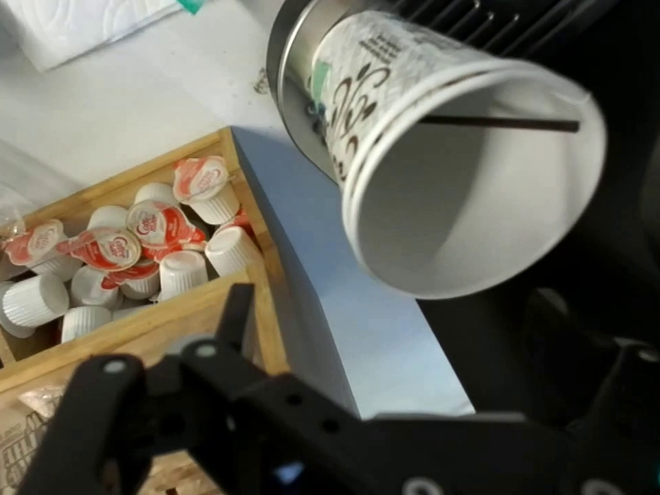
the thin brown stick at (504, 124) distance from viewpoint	18.2 centimetres
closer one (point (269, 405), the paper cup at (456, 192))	point (269, 405)
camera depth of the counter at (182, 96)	28.4 centimetres
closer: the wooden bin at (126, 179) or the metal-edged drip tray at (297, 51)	the metal-edged drip tray
